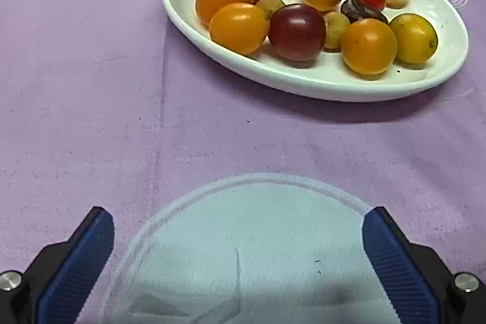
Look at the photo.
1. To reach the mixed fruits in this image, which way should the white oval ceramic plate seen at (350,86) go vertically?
Up
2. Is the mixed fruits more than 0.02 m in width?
Yes
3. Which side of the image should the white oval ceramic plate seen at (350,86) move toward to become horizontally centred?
Left
